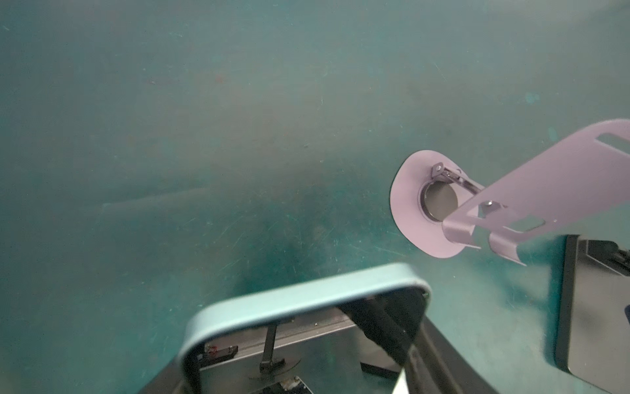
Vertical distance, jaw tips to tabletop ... 6.7 centimetres.
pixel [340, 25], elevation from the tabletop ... 0.0 centimetres.
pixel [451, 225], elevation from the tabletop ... 4.8 centimetres.
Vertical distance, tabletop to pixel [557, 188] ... 8.9 centimetres.
